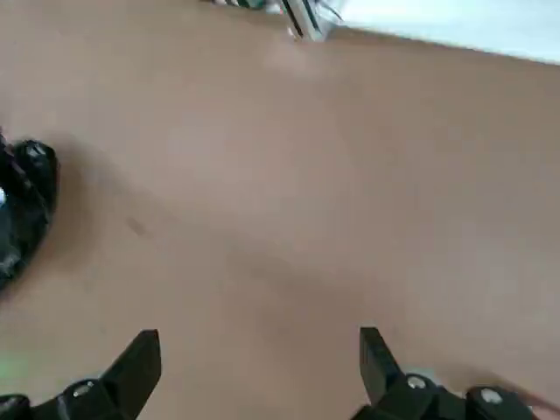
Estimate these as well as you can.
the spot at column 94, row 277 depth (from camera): 67 centimeters
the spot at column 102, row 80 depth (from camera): 78 centimeters
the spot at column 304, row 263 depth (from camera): 52 centimeters
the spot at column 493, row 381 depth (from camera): 41 centimeters
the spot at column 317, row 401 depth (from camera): 48 centimeters
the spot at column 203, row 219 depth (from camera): 60 centimeters
